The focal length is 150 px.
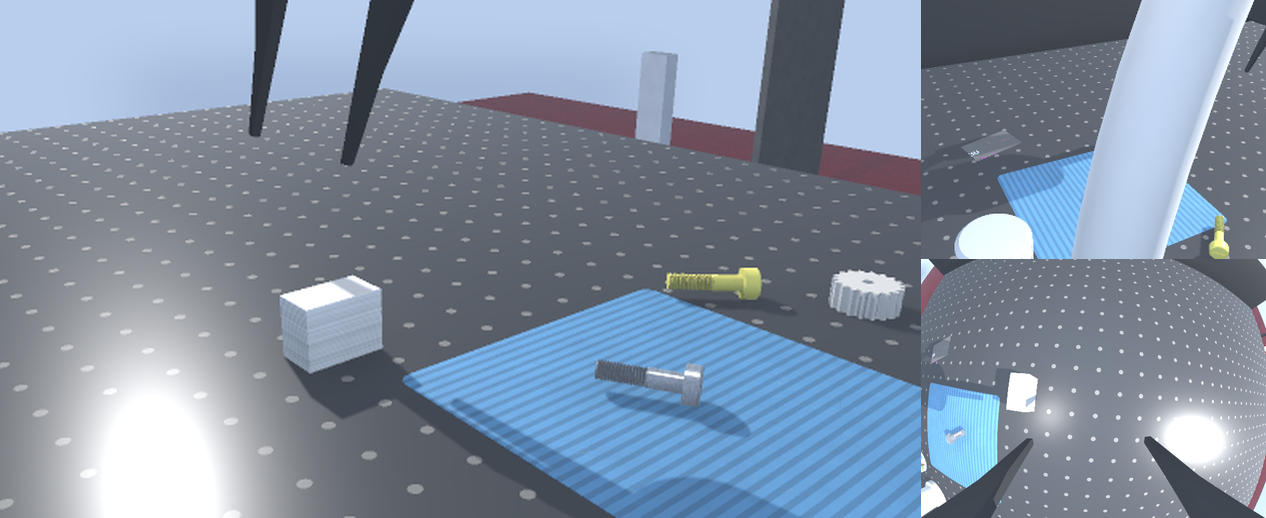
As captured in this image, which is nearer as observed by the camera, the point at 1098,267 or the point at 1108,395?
the point at 1108,395

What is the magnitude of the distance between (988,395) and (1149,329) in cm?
32.3

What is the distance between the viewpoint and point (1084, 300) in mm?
250

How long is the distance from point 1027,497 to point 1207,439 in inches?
14.92

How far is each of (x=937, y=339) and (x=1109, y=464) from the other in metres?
0.522

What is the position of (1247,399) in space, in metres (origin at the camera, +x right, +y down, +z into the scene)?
(0.458, 0.033, 0.259)

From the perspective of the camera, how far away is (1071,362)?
9.18 inches

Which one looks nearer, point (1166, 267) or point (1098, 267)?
point (1098, 267)

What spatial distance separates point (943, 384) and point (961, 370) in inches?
2.93

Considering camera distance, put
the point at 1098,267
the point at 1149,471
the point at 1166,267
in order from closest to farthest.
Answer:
the point at 1149,471 < the point at 1098,267 < the point at 1166,267

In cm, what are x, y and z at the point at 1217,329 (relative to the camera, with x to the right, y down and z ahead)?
(34.1, -15.6, 27.3)

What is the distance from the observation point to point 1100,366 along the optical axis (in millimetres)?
236

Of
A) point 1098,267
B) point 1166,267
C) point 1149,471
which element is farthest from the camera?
point 1166,267

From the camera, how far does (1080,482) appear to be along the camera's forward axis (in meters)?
0.211

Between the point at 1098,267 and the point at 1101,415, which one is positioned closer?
the point at 1101,415

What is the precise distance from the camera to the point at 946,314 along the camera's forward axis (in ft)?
0.744

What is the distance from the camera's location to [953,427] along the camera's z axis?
0.200 meters

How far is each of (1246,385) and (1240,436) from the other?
0.150 m

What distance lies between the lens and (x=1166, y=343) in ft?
0.822

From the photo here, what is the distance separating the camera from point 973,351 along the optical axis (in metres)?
0.222

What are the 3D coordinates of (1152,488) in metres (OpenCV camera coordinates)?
(0.113, 0.188, 0.216)

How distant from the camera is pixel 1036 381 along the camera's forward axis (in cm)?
21.8

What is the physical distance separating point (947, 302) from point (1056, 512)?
64.0 cm
